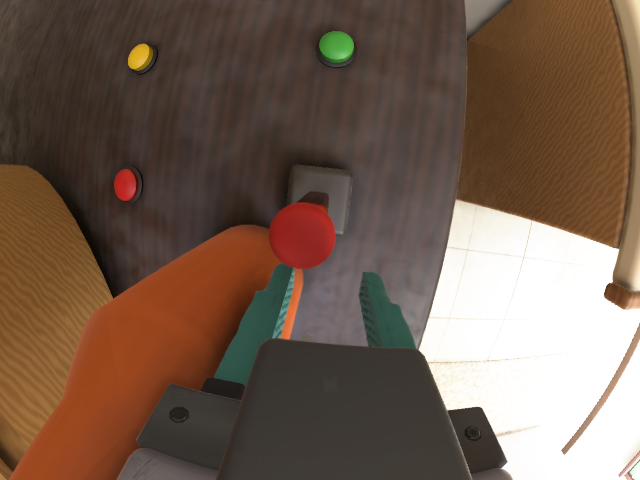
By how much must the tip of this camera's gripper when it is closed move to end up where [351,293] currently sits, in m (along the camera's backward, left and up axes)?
(-0.115, -0.028, -0.031)

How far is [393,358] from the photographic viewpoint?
4.5 cm

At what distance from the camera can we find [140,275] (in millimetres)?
289

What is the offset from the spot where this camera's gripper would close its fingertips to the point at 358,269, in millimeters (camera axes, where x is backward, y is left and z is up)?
(-109, -34, -5)

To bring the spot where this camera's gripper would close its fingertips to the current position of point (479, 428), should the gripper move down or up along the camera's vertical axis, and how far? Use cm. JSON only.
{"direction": "down", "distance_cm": 2.1}

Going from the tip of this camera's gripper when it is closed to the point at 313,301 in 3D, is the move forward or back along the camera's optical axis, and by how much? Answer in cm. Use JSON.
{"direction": "forward", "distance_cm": 11.9}

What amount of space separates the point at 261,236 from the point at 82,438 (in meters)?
0.204

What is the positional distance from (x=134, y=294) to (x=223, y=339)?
0.047 m

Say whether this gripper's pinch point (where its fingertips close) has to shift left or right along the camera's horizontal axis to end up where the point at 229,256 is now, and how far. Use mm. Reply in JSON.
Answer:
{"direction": "left", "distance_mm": 63}

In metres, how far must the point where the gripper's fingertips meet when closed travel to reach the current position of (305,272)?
0.113

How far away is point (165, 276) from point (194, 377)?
0.063 m

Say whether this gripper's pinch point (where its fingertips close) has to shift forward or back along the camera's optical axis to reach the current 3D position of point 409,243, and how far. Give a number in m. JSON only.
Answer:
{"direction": "forward", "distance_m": 0.100}

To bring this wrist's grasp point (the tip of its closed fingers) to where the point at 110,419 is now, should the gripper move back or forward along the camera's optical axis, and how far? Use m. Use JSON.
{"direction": "back", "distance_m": 0.108}

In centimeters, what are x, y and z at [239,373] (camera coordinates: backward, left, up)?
(-7.5, 2.4, -4.1)

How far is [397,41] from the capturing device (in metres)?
0.219

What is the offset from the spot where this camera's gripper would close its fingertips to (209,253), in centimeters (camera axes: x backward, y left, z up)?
(-0.4, 7.6, 1.6)

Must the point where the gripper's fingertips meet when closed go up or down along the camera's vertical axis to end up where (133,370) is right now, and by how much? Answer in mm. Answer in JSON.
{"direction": "down", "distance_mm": 21}

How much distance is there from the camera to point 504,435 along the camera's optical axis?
1441mm

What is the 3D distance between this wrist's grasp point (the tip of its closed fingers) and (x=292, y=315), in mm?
53

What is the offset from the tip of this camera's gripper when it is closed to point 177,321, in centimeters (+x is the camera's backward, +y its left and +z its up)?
(7.1, 6.1, -0.8)
